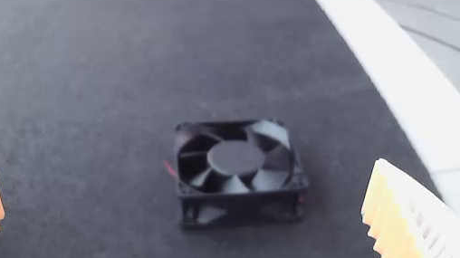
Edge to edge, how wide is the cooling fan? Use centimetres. 9.2 cm.
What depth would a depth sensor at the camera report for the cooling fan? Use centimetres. 36.0 cm.
